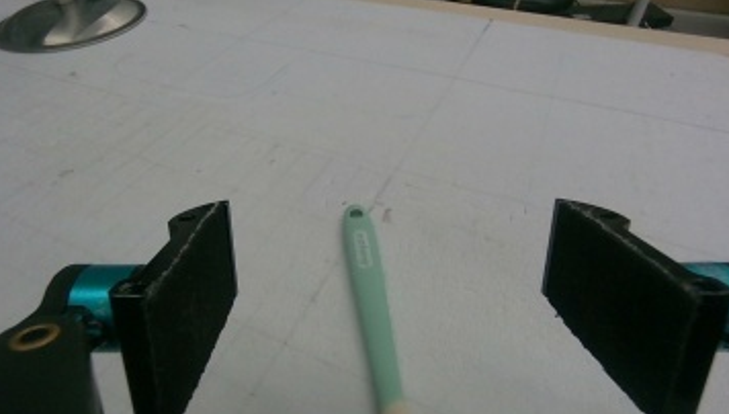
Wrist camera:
the mint-green stick at pixel <371, 304> distance from the spot at <465, 78> - 22 cm
the mint-green stick at pixel <371, 304> depth from viewpoint - 19 cm
viewer distance to the spot at <568, 236> - 10 cm
